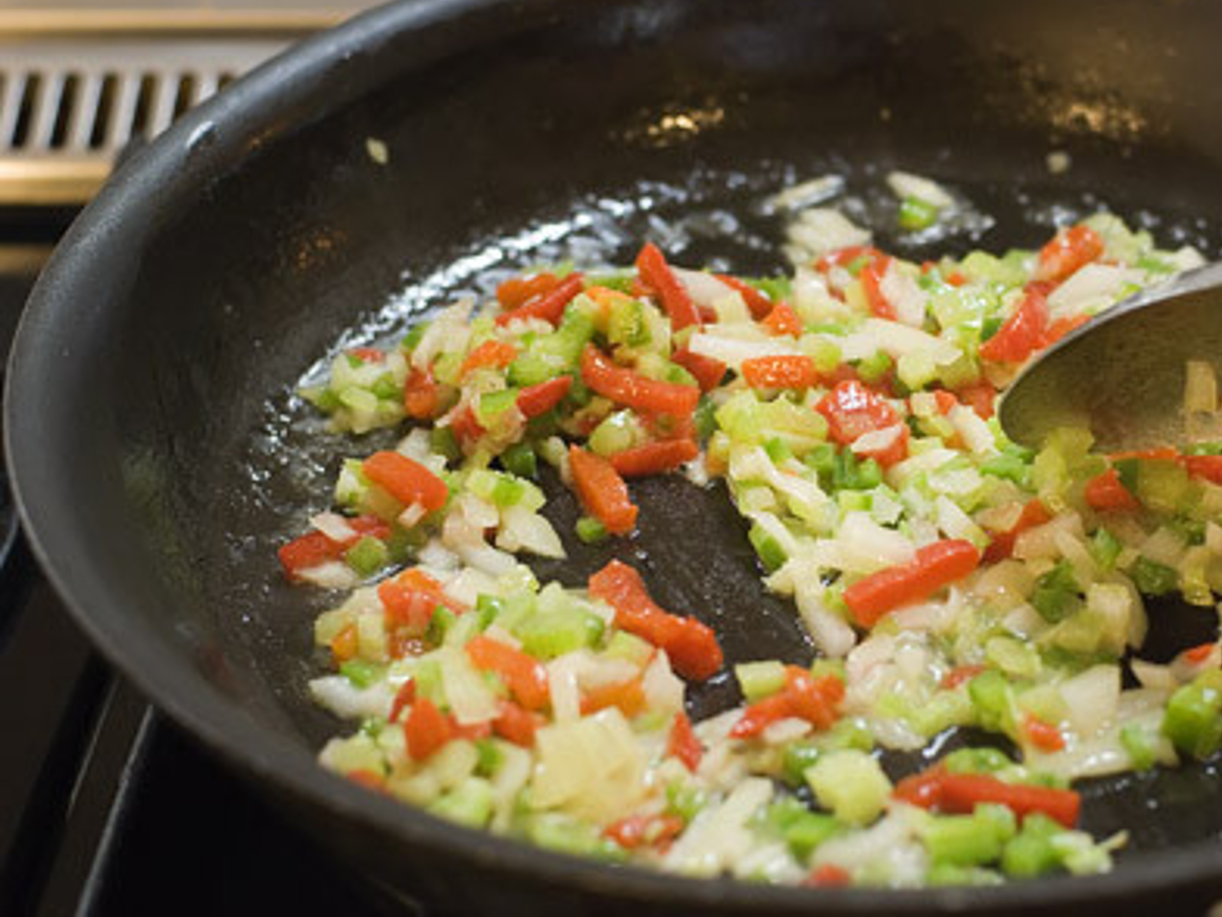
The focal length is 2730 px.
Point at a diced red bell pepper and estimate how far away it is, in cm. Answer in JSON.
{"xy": [986, 790], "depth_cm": 41.4}
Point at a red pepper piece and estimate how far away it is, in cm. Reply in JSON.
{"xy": [659, 622], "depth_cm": 44.3}
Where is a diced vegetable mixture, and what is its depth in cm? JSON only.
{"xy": [852, 559], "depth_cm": 45.8}
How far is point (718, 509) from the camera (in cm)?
48.0
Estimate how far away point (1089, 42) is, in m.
0.56
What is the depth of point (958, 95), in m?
0.56
